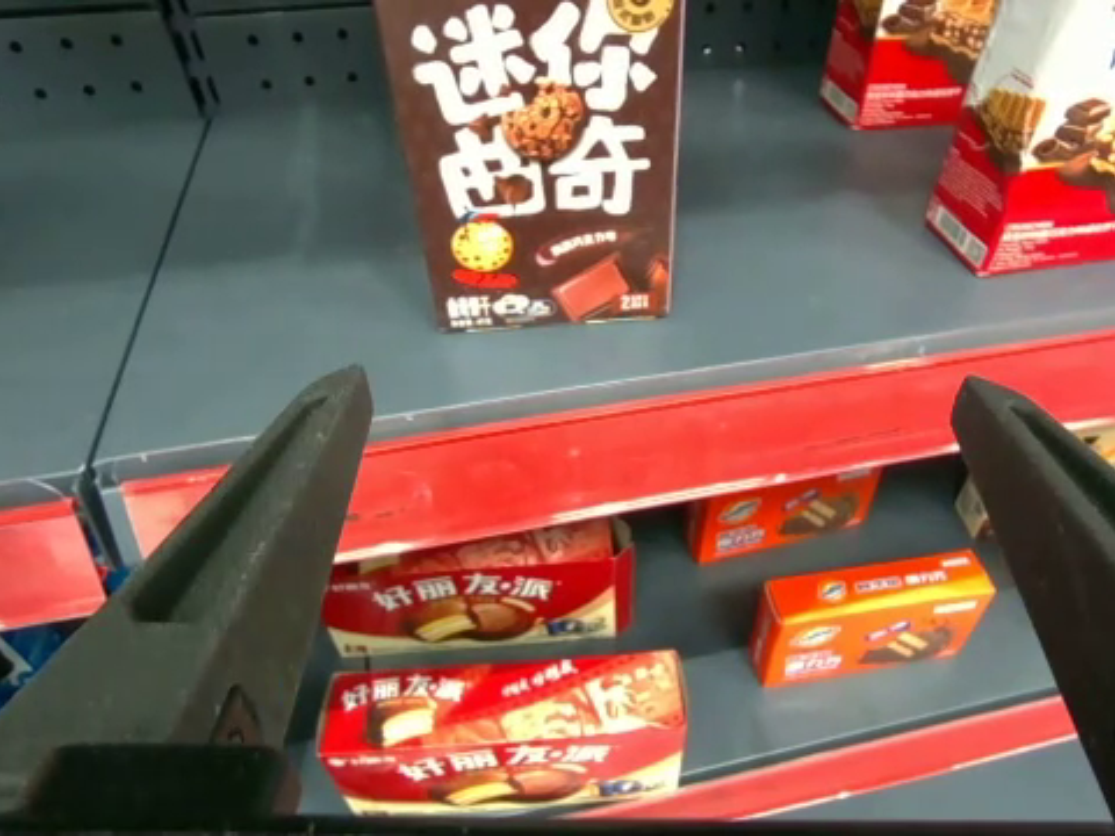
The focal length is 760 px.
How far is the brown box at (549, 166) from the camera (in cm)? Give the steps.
Actual size: about 8.7 cm
Edge pixels: (409, 166), (674, 166)
Size in the image = 674 - 409 = 265 px
Depth = focal length * actual size / size in the image = 760 * 8.7 / 265 = 25.0 cm
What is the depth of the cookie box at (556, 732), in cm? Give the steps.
Actual size: about 23.4 cm
Edge pixels: (319, 749), (685, 723)
Size in the image = sqrt((685 - 319)^2 + (749 - 723)^2) = 367 px
Depth = focal length * actual size / size in the image = 760 * 23.4 / 367 = 48.5 cm
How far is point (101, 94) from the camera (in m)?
0.426
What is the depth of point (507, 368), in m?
0.279
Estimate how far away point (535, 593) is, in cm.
59.9
